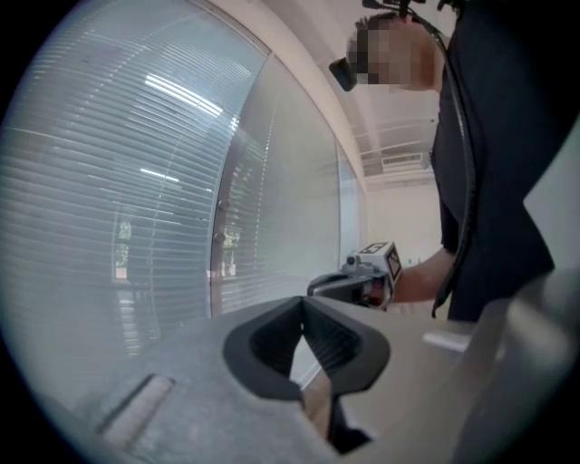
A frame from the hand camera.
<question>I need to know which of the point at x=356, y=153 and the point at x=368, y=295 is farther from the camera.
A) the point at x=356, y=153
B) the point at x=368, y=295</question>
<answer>A)</answer>
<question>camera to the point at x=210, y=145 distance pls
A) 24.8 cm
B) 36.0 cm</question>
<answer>B)</answer>
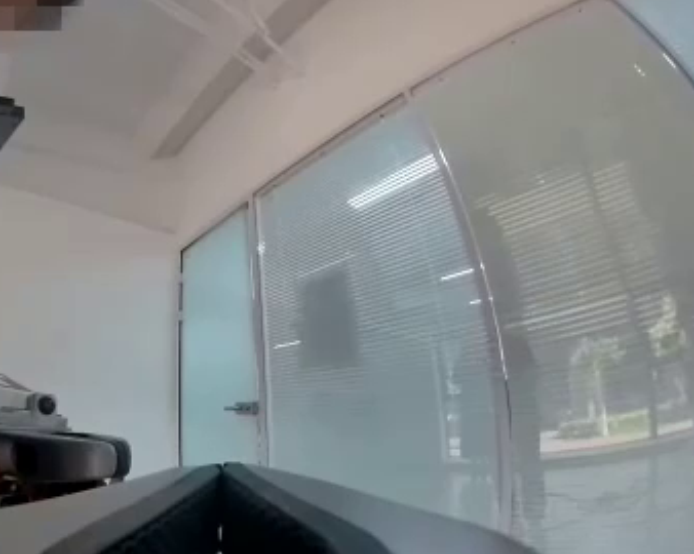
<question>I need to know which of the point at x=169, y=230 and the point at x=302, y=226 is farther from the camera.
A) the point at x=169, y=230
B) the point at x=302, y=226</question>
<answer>A)</answer>
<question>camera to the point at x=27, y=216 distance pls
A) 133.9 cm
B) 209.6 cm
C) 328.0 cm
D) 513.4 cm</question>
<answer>A)</answer>
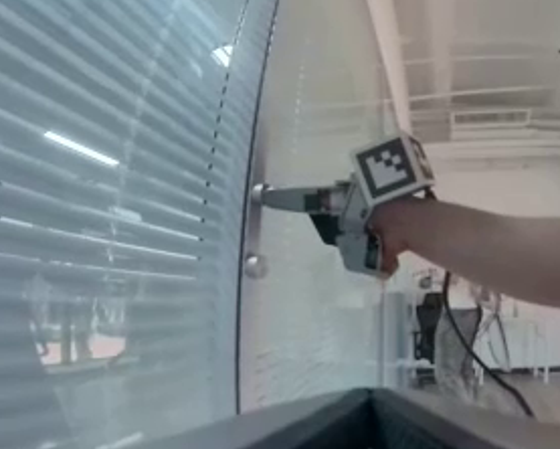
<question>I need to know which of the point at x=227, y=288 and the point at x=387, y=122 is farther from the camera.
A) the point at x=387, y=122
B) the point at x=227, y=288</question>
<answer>A)</answer>
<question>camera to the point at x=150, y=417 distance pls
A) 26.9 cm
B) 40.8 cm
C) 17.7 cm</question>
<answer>A)</answer>
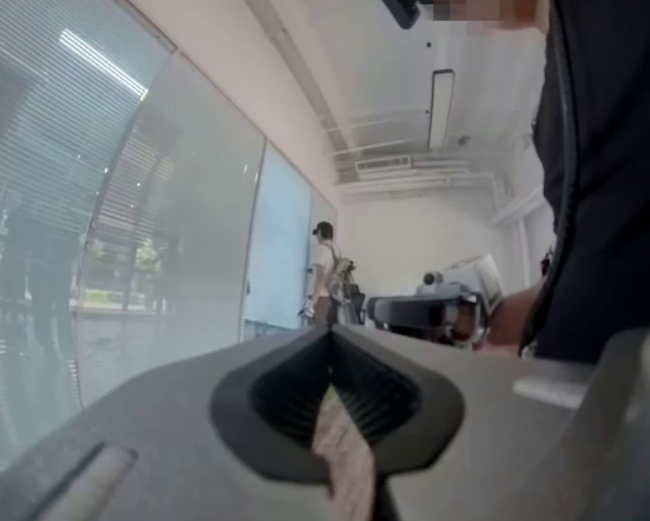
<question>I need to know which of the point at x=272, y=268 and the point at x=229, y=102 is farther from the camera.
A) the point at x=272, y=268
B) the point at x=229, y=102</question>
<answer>A)</answer>
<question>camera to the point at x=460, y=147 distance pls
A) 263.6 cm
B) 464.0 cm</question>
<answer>A)</answer>
